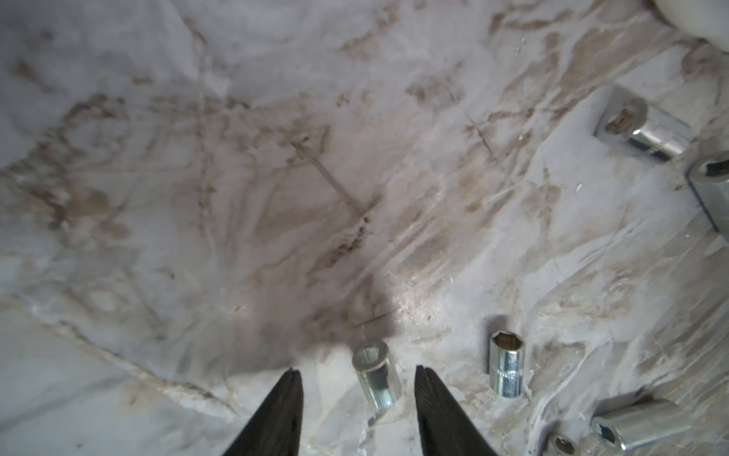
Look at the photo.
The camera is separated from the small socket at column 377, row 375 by ten centimetres.
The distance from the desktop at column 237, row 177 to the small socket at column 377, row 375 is eight centimetres.
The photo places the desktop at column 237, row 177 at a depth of eight centimetres.
